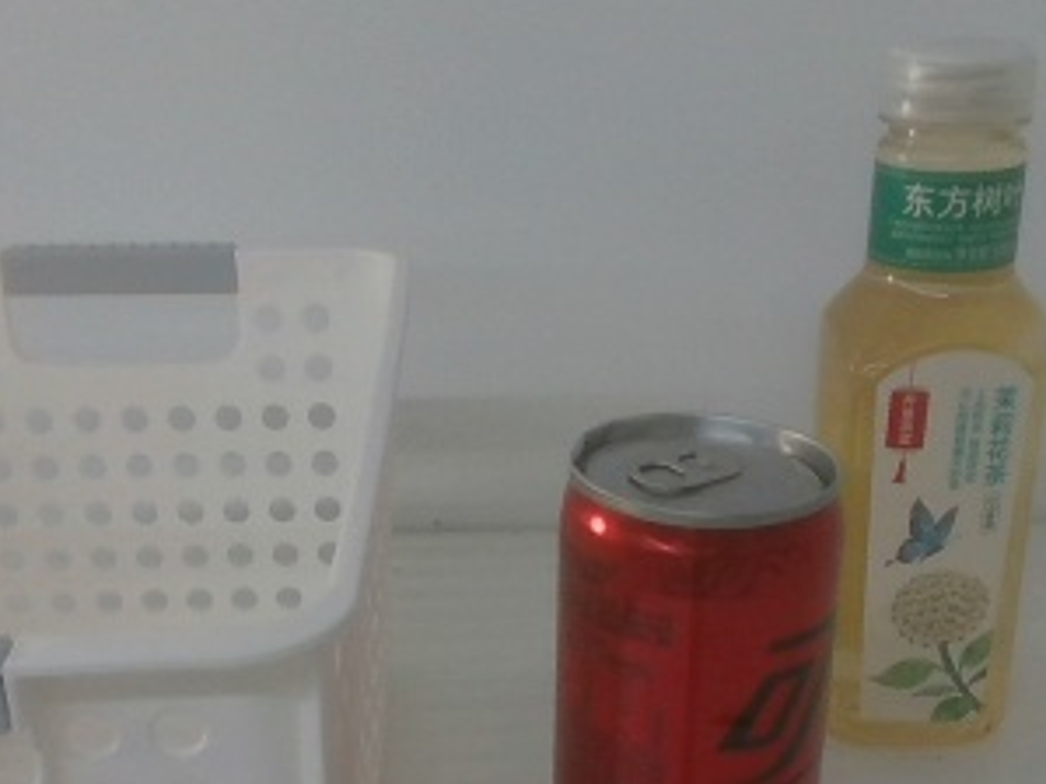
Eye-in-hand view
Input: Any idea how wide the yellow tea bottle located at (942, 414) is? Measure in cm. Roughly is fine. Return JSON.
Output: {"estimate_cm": 6}
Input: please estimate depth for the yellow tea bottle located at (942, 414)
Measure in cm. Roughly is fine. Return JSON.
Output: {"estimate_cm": 43}
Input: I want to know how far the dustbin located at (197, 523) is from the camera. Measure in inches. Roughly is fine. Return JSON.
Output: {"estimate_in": 21}
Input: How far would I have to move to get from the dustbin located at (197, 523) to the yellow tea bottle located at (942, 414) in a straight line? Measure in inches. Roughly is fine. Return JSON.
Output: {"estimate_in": 10}
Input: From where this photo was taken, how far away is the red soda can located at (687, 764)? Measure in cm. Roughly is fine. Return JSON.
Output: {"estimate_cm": 31}
